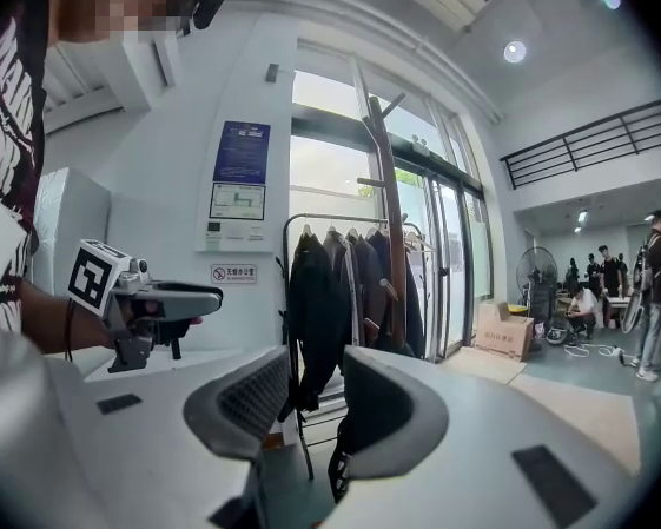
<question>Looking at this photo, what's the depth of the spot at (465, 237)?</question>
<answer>2298 mm</answer>
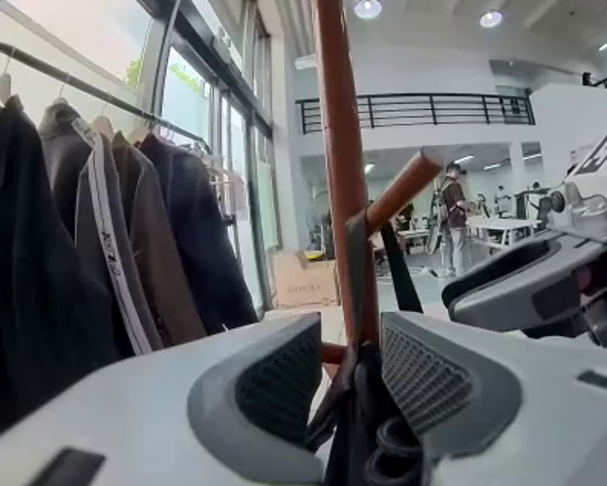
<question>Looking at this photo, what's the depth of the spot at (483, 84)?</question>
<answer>3539 mm</answer>
